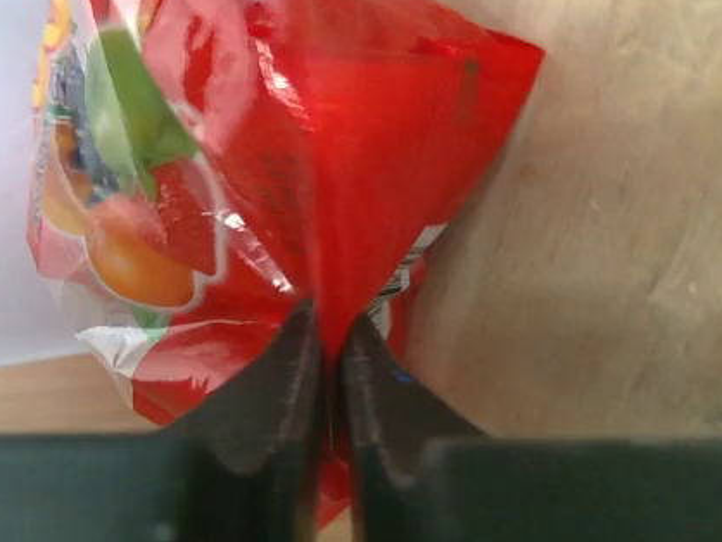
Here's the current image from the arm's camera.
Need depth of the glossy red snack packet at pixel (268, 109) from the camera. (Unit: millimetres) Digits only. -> 113
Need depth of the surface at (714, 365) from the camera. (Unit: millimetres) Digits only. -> 109
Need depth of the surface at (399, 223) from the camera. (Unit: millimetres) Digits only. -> 123
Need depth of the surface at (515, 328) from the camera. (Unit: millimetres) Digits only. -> 147
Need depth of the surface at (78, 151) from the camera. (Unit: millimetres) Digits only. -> 162
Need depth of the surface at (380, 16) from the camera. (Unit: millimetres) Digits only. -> 116
